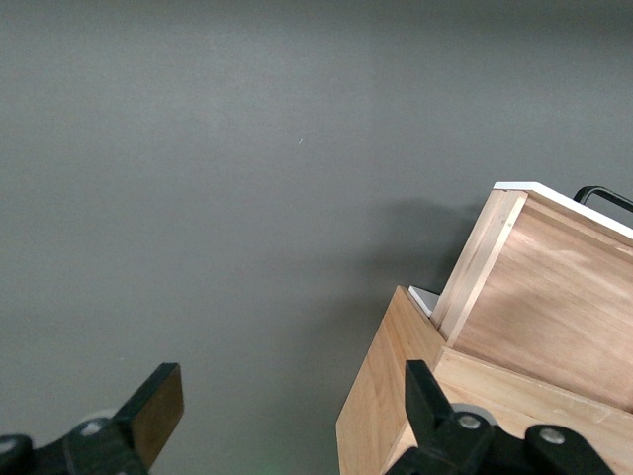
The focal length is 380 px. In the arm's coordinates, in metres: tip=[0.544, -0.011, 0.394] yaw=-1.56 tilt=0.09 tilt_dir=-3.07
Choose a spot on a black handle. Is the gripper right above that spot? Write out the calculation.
Black handle: pixel (581, 197)
Where the gripper would land: (311, 235)
Error right in the image ≈ 0.297 m
Error up in the image ≈ 0.060 m
Image right, in the arm's axes = (cos(yaw), sin(yaw)) = (cos(-1.56), sin(-1.56)) = (0.011, -1.000)
Image up, in the arm's axes = (-sin(yaw), cos(yaw)) = (1.000, 0.011)
Move = error right * image right + error up * image up = 0.297 * (0.011, -1.000) + 0.060 * (1.000, 0.011) = (0.063, -0.296) m
Goal = tip + move = (0.544, -0.011) + (0.063, -0.296) = (0.607, -0.307) m
Distance to move = sqrt(0.063^2 + (-0.296)^2) = 0.303 m
Lined up (within 0.02 m)? 0.303 >= 0.02, so no
